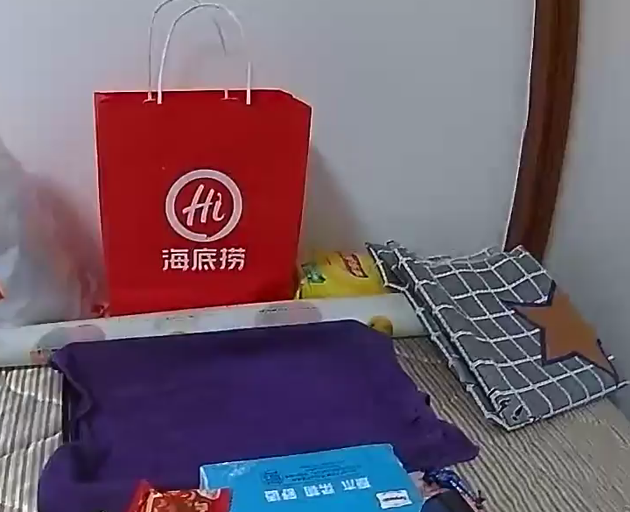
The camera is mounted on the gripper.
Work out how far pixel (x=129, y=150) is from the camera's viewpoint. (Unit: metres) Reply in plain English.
The distance from the camera to pixel (x=129, y=150) is 0.531 metres.
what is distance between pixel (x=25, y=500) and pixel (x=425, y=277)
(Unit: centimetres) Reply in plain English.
The distance from pixel (x=25, y=500) to pixel (x=425, y=277) is 51.6 centimetres.
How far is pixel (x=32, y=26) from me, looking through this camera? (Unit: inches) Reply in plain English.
From where the picture was taken, pixel (x=32, y=26) is about 21.4 inches away.
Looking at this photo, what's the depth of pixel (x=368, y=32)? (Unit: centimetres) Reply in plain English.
Pixel (x=368, y=32) has a depth from the camera of 70.8 centimetres.
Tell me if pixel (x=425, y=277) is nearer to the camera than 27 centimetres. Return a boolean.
False
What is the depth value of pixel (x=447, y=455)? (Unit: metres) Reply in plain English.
The estimated depth of pixel (x=447, y=455) from the camera is 0.476 metres.
